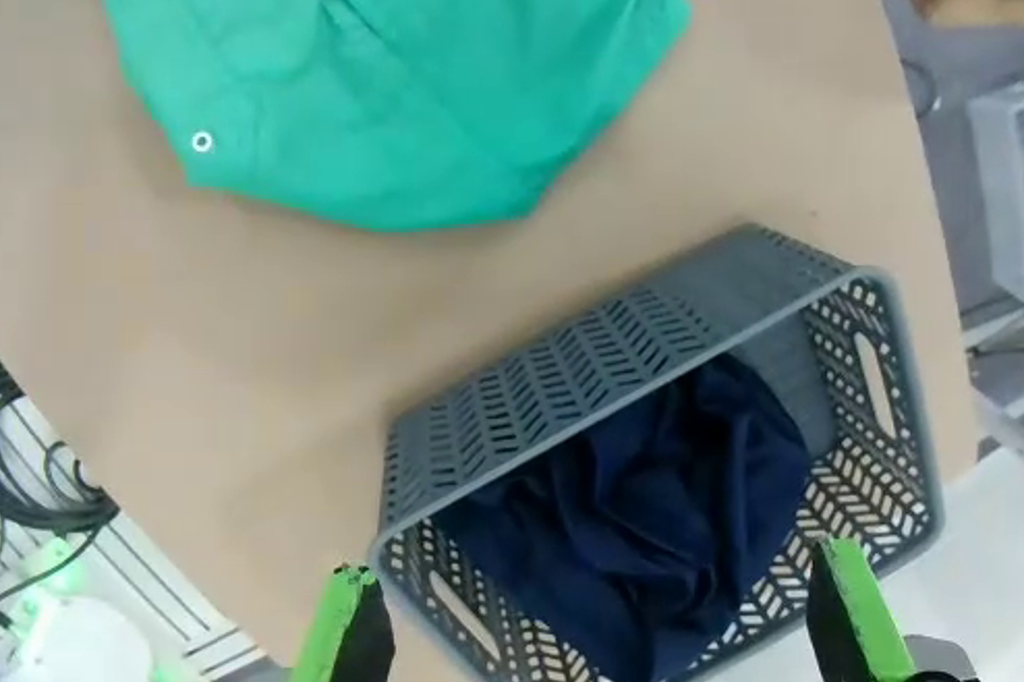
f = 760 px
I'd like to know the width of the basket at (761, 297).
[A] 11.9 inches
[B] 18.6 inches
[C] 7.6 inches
[A] 11.9 inches
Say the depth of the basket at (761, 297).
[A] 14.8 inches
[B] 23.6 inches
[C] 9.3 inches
[A] 14.8 inches
